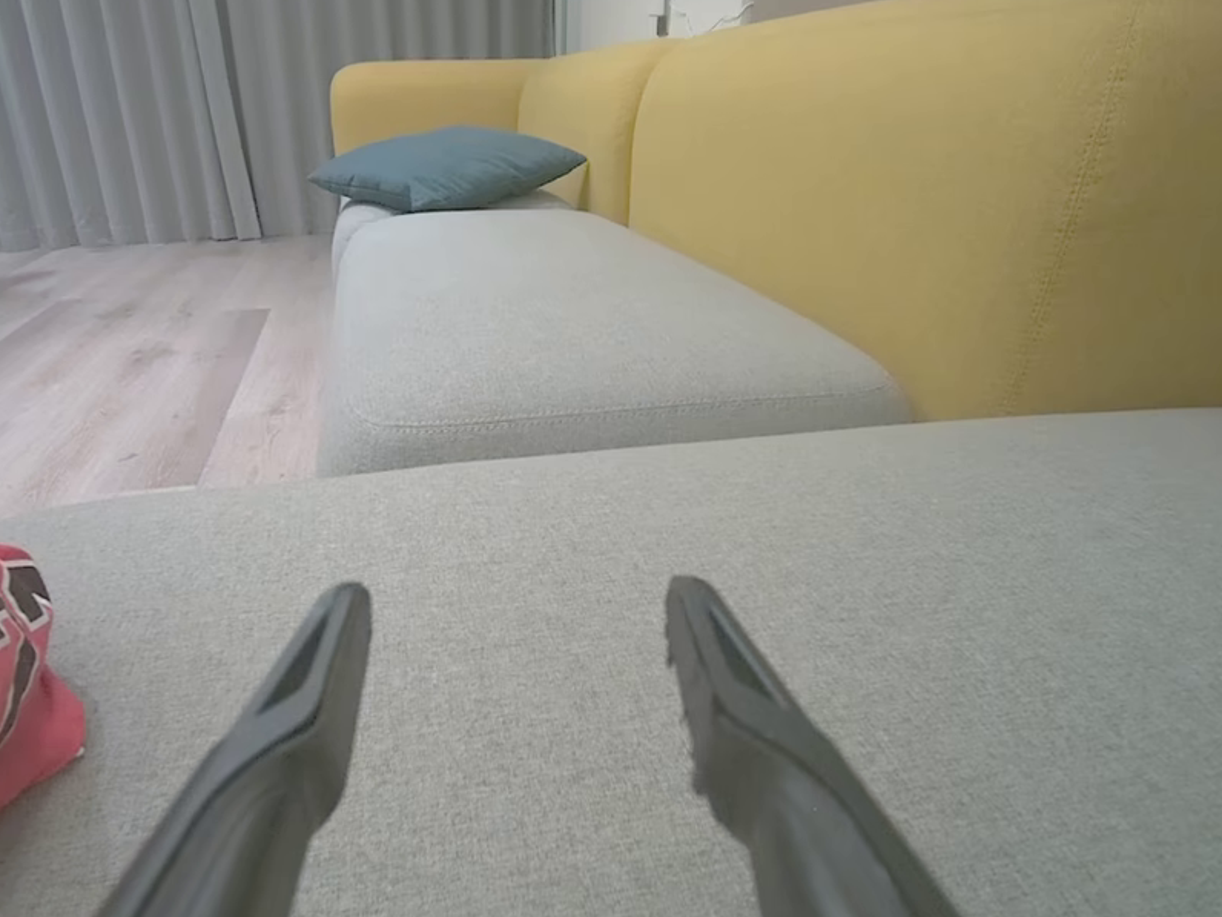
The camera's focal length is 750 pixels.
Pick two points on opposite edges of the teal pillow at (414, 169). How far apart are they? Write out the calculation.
True size ≈ 65.2 cm
Opposite edges: (310, 175), (583, 161)
Size in pixels = √((583 − 310)² + (175 − 161)²) = 273 px
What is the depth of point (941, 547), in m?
0.354
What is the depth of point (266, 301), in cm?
239.4
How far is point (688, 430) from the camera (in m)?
0.666
